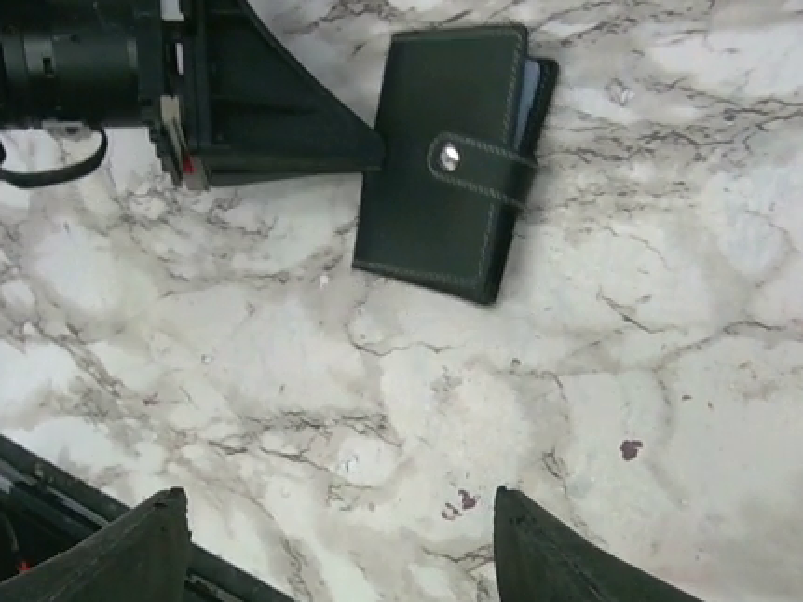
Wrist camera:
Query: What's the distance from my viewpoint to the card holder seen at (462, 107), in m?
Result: I'd say 0.298 m.
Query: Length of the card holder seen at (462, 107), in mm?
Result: My estimate is 104 mm.
